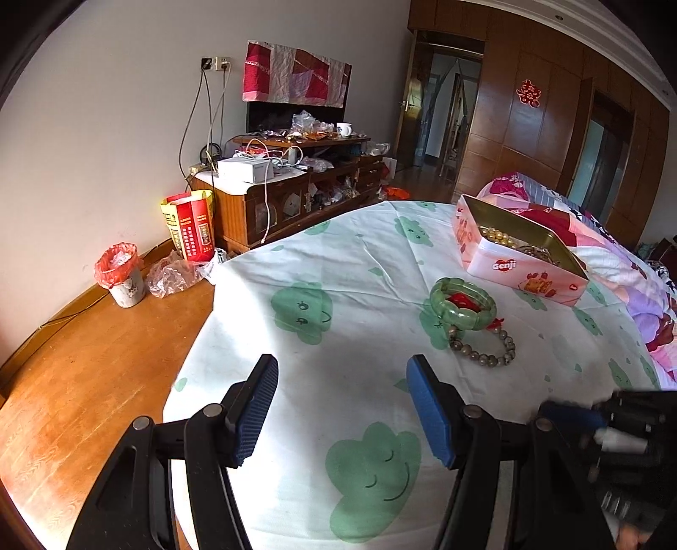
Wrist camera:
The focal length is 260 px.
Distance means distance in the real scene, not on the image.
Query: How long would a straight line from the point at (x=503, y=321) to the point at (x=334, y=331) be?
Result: 16.5 centimetres
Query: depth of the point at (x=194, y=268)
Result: 107.3 centimetres
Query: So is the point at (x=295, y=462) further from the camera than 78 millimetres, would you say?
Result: yes
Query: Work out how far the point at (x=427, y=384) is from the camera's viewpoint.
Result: 9.2 centimetres
